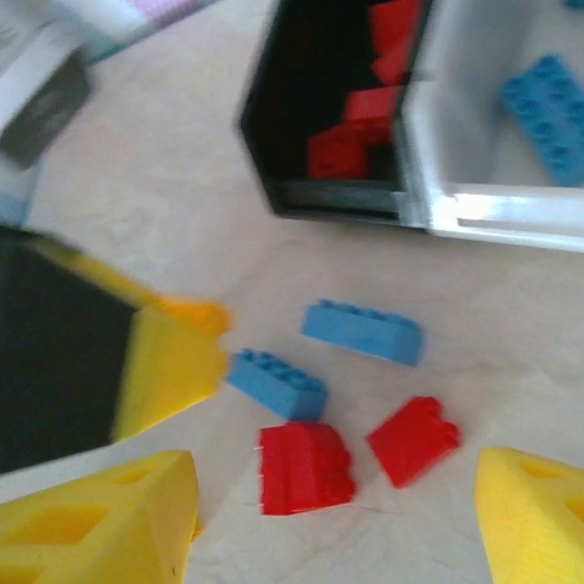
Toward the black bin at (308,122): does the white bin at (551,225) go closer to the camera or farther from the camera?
farther
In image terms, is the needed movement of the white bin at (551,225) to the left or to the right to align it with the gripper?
left
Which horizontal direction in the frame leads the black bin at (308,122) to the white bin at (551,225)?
right
